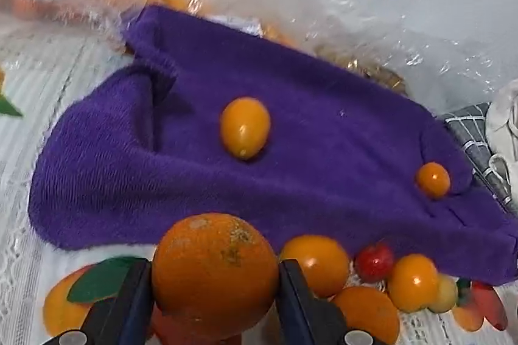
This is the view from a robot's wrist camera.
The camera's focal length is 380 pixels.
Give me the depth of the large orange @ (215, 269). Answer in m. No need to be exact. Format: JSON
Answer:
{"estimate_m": 0.10}
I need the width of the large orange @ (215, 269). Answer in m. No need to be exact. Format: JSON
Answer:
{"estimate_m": 0.04}
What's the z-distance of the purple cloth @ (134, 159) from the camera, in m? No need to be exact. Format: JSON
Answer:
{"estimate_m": 0.15}
